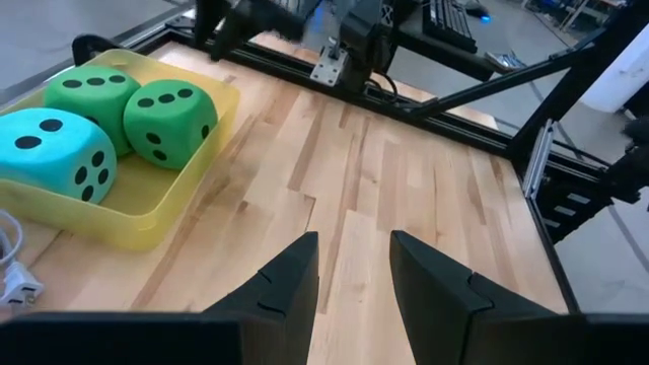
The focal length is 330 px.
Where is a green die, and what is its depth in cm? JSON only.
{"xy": [169, 113], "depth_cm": 35.0}
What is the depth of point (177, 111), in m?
0.353
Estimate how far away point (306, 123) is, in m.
0.559
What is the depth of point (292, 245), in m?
0.090
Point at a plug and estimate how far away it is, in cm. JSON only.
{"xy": [23, 288], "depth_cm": 25.8}
